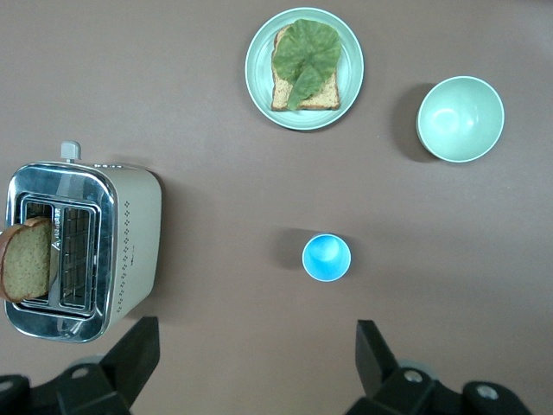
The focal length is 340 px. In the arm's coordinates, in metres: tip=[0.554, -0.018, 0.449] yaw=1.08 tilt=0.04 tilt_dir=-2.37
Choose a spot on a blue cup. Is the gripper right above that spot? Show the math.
Blue cup: pixel (327, 255)
Spot straight below the gripper: (284, 226)
Error right in the image ~ 0.076 m
Error up in the image ~ -0.051 m
Image right, in the arm's axes = (cos(yaw), sin(yaw)) = (cos(1.08), sin(1.08)) = (0.471, 0.882)
Image up, in the arm's axes = (-sin(yaw), cos(yaw)) = (-0.882, 0.471)
Move = error right * image right + error up * image up = 0.076 * (0.471, 0.882) + (-0.051) * (-0.882, 0.471) = (0.081, 0.043) m
Target = tip + move = (0.554, -0.018) + (0.081, 0.043) = (0.635, 0.025) m
Distance to move = sqrt(0.081**2 + 0.043**2) = 0.092 m
Lined up (within 0.02 m)? 0.092 >= 0.02, so no
